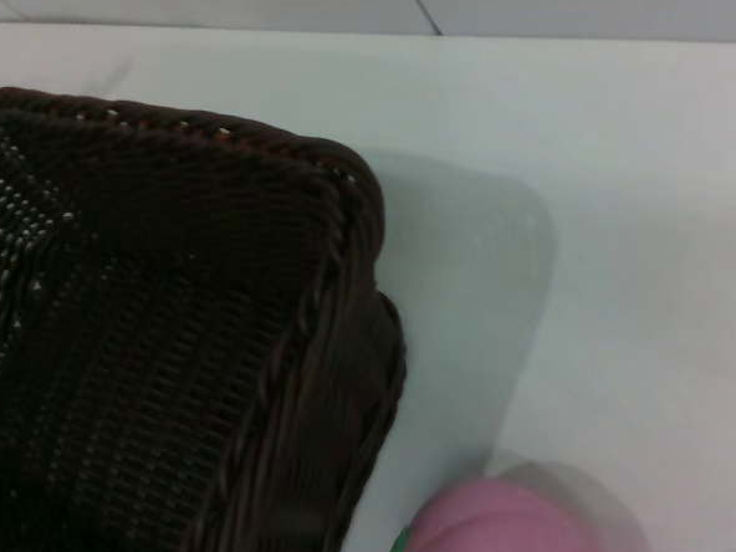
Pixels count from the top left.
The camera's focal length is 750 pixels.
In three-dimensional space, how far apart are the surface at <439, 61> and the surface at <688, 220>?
16 cm
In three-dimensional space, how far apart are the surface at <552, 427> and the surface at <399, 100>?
20 cm
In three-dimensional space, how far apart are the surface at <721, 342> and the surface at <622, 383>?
4 cm
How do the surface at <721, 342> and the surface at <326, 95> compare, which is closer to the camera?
The surface at <721, 342>
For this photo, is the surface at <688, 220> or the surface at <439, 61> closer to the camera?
The surface at <688, 220>
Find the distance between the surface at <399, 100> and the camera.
42 cm
